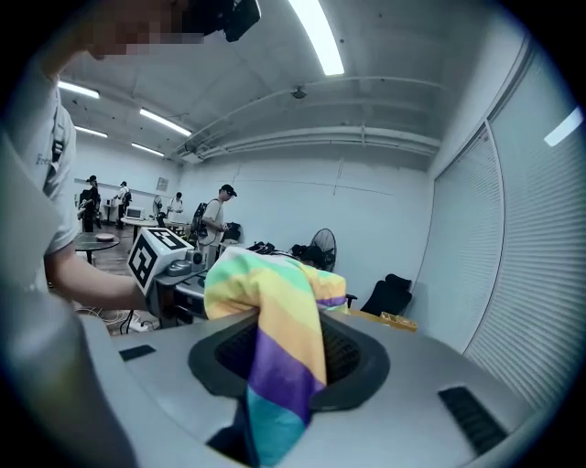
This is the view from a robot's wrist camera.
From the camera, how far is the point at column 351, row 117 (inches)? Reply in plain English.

The camera is separated from the point at column 351, row 117 by 65.7 in.

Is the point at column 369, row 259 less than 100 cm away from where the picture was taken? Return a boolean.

False

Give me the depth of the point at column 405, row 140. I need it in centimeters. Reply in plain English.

The point at column 405, row 140 has a depth from the camera of 122.2 cm.

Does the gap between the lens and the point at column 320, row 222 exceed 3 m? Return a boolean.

False

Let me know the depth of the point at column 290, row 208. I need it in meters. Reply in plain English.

The range from the camera to the point at column 290, row 208 is 2.348 m.

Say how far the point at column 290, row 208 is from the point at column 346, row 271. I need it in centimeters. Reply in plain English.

The Euclidean distance from the point at column 290, row 208 to the point at column 346, row 271 measures 135.1 cm.

